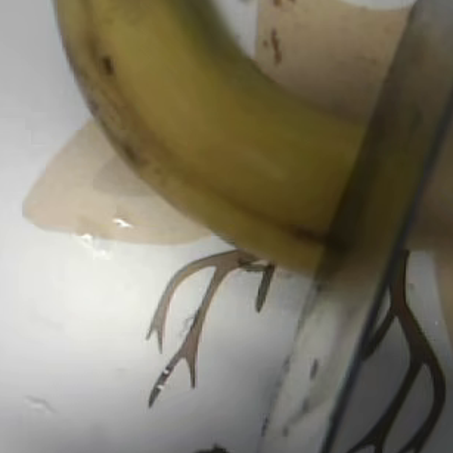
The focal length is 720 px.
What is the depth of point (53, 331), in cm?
16.6
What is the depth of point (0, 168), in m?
0.16
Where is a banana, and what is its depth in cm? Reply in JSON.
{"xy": [239, 154], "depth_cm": 13.1}
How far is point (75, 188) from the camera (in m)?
0.16
